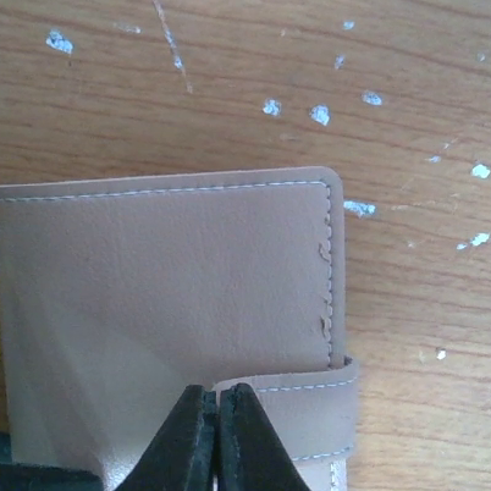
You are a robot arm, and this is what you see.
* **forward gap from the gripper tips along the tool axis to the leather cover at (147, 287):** 1.4 centimetres
